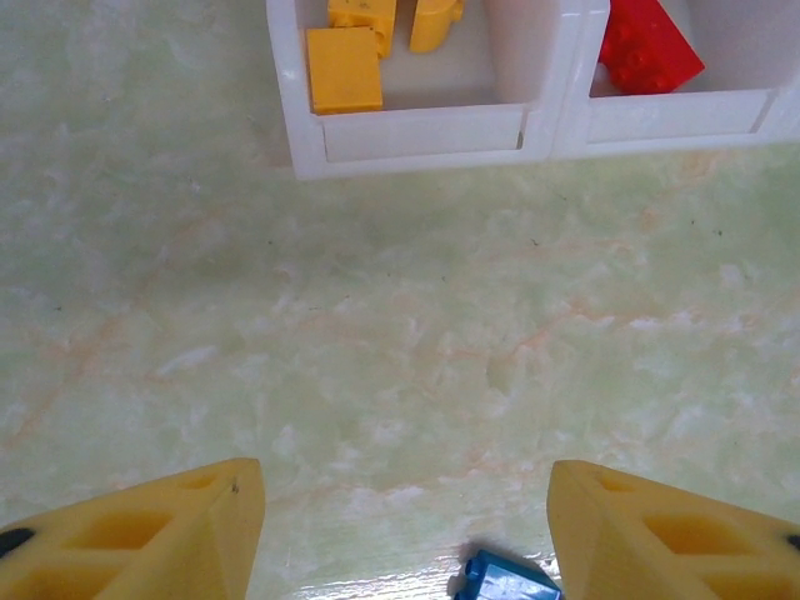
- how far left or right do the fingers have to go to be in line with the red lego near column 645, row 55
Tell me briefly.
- From here, 11.8 centimeters right.
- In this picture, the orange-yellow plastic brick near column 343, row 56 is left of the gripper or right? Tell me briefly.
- My answer: left.
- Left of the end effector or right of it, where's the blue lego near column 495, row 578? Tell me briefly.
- Should be right.
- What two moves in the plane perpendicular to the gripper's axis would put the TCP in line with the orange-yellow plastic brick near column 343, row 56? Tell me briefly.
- Shift 3.1 centimeters left and 6.0 centimeters up.
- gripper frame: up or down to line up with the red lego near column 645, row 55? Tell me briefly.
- The gripper should go up.
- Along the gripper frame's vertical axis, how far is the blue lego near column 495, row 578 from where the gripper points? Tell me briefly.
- Move 14.9 centimeters down.
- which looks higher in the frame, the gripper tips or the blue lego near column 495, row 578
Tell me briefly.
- The gripper tips are higher in the frame.
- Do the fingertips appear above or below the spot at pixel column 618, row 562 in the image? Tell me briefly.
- The fingertips appear above the spot at pixel column 618, row 562 in the image.
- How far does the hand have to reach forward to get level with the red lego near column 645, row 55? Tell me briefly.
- About 20.7 centimeters.
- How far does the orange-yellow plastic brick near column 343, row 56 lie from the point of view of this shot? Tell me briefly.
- Close to 22.5 centimeters.
